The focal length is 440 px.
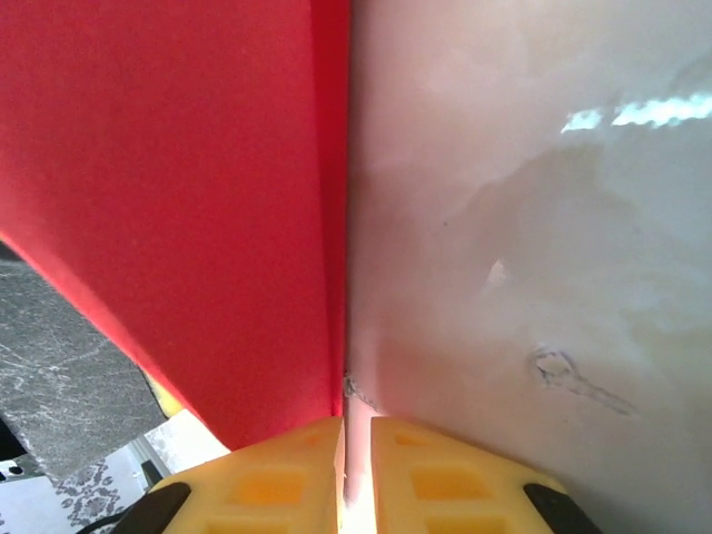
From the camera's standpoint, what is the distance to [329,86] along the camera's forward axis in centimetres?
6.8

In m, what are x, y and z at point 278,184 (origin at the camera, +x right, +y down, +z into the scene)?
(-0.013, -0.014, 0.071)

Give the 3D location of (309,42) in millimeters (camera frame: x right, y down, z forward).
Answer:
(-7, -34, 64)

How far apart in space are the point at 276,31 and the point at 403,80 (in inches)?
0.76

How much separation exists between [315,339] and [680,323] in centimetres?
6.1

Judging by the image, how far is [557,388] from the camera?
60 millimetres

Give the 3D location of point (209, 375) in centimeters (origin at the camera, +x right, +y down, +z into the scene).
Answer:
(-2.5, 1.8, 7.5)

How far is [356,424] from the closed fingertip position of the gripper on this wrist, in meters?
0.011

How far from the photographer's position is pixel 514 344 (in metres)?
0.064

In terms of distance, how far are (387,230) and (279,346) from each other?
0.030 metres

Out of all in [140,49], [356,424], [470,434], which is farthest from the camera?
[356,424]

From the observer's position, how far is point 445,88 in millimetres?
59

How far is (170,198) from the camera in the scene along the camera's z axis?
64 mm

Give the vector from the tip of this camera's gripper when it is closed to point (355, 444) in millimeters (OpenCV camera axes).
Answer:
(-1, 7, 15)

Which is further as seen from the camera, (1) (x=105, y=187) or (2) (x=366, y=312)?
(2) (x=366, y=312)

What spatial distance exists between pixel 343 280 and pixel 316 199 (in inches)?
0.68

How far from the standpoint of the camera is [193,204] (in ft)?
0.215

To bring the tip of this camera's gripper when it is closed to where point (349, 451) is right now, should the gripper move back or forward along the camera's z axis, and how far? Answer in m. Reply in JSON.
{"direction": "forward", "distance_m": 0.018}

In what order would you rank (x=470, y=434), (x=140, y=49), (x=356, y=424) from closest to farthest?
(x=140, y=49), (x=470, y=434), (x=356, y=424)

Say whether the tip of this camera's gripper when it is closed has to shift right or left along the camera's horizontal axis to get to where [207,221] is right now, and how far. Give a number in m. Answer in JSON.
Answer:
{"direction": "left", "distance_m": 0.024}

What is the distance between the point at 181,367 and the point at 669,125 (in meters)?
0.072

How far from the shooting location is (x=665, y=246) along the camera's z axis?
0.149 ft

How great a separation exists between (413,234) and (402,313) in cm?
1.6

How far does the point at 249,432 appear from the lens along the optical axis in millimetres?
86

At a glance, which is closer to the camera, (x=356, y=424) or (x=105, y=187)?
(x=105, y=187)

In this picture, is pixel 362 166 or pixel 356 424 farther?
pixel 356 424

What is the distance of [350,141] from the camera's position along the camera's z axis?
0.077 metres
